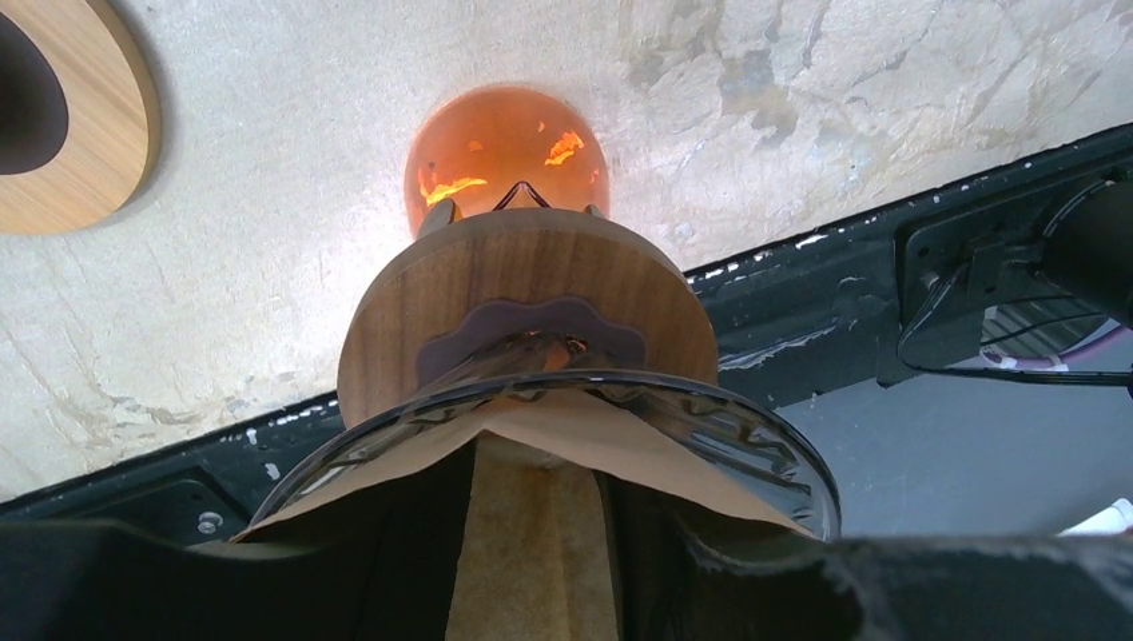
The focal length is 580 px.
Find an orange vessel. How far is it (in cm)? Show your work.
Position in the image: (505, 134)
Edges: (406, 166), (599, 146)
Apparent size = √((599 - 406)² + (166 - 146)²) = 194 px
Actual size ≈ 8.5 cm
Depth = focal length · actual size / apparent size = 580 · 8.5 / 194 = 25.4 cm
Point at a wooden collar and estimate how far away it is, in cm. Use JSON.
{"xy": [521, 274], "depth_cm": 13.0}
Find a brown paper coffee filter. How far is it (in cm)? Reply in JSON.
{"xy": [575, 425], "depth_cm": 9.7}
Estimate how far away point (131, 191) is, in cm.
23.2
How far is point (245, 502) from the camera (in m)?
0.352
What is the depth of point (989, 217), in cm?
29.7
